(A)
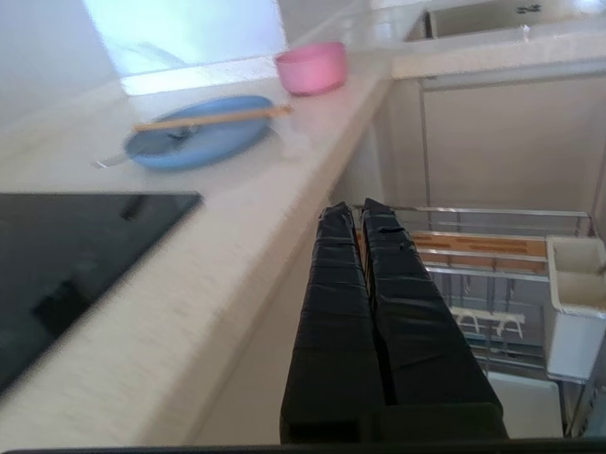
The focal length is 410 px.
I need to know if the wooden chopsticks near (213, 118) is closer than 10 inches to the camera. No
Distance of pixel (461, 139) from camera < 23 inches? No
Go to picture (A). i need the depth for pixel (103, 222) Estimated at 16.7 inches.
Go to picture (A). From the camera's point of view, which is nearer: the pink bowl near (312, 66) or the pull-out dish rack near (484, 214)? Closer: the pink bowl
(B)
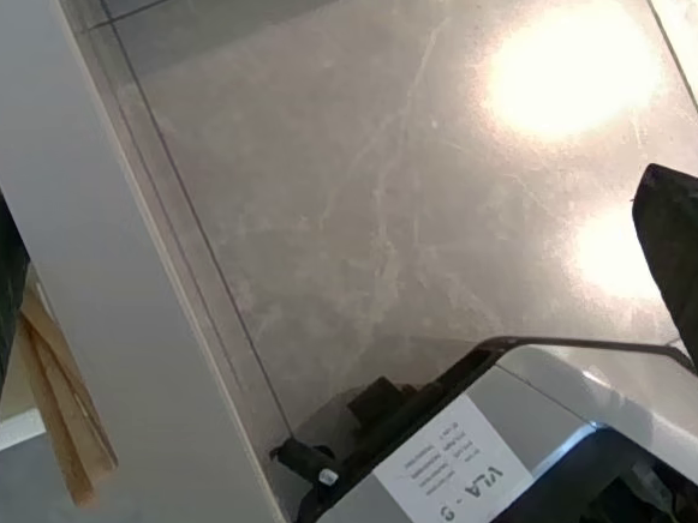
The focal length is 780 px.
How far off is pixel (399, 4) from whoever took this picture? 35.3 inches, roughly.
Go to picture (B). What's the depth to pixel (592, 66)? 37.0 inches from the camera.
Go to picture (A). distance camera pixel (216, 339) It's roughly 10.7 inches from the lens.
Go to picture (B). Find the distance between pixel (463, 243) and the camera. I'd say 36.0 inches.
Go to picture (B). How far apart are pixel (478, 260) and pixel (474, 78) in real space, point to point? I get 8.3 inches.
